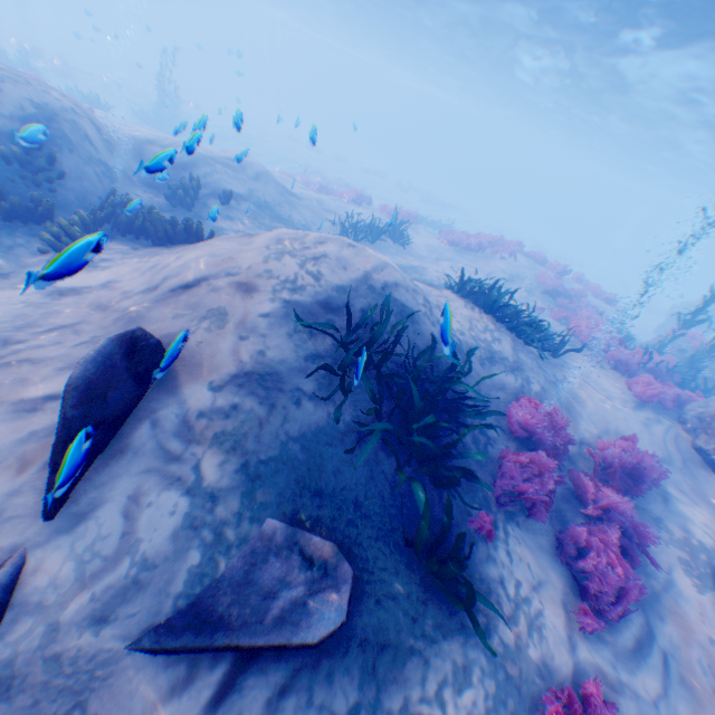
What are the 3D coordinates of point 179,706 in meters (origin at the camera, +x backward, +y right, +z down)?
(-2.68, -1.33, 2.61)

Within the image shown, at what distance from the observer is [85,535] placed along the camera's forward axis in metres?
3.05

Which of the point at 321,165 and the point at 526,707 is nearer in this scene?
the point at 526,707

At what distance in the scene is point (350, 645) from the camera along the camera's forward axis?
326 centimetres

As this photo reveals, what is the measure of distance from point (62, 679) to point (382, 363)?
4.05 metres

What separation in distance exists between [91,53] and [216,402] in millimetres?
55065

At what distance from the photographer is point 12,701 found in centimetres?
247

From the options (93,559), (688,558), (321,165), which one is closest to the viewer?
(93,559)

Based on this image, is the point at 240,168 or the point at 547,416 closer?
the point at 547,416

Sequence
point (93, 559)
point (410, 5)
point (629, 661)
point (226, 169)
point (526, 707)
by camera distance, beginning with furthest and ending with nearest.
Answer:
point (410, 5) → point (226, 169) → point (629, 661) → point (526, 707) → point (93, 559)

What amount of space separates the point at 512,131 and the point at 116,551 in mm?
81352

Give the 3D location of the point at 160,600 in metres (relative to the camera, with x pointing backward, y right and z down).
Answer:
(-2.96, -1.63, 2.01)

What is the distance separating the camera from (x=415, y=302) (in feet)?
21.3

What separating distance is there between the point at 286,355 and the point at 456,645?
368 cm

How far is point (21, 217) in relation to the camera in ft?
23.0

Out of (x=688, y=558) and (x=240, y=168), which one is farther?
(x=240, y=168)

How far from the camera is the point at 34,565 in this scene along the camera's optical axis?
2.86 metres

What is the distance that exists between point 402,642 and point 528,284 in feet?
55.5

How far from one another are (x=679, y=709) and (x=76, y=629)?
6438mm

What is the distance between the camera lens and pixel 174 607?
2965 mm

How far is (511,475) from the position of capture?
206 inches

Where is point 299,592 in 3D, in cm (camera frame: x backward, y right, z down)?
(-320, -51, 210)

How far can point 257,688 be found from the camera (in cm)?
288
